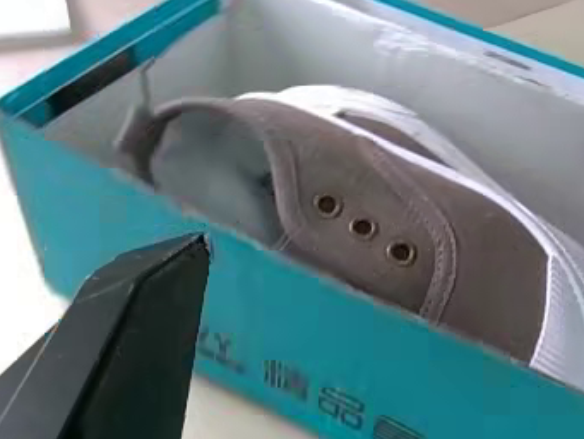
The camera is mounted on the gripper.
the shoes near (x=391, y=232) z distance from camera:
20 centimetres
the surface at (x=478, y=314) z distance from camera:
19 centimetres
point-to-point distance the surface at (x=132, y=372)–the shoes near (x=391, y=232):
13 centimetres
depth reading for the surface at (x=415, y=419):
18 centimetres
